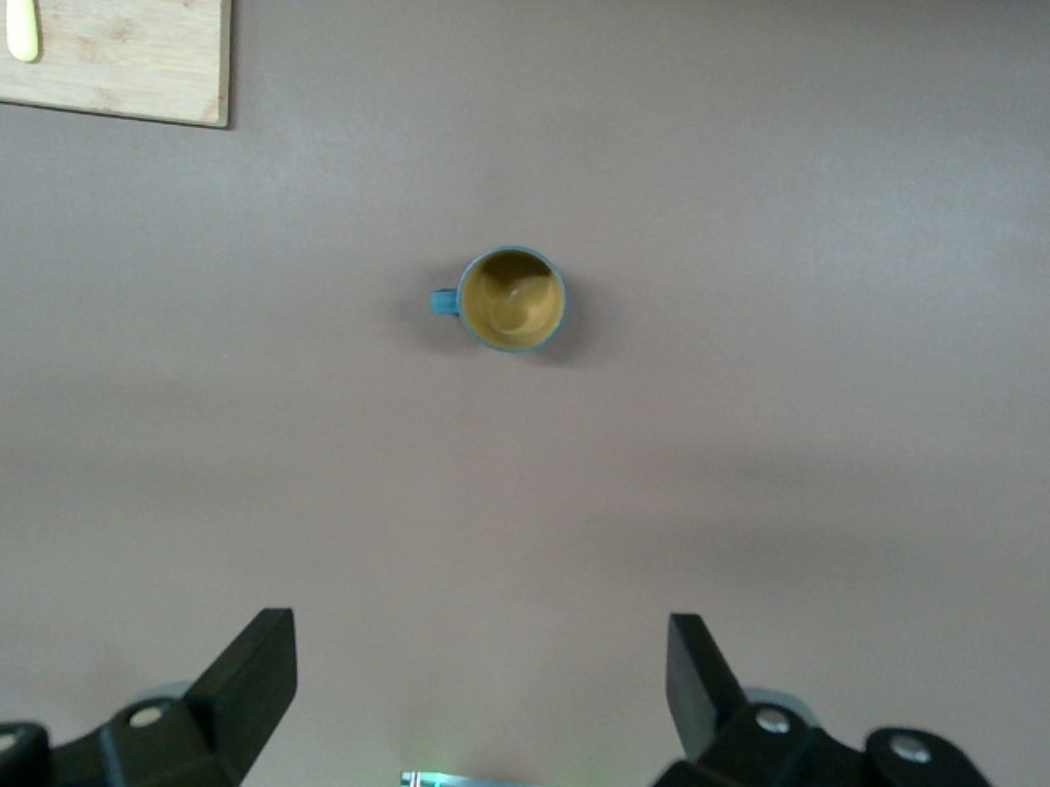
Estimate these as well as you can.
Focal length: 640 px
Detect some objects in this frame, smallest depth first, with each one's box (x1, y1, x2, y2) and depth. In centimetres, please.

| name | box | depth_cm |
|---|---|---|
| wooden cutting board | [0, 0, 231, 126] | 52.7 |
| blue mug | [430, 246, 568, 353] | 57.6 |

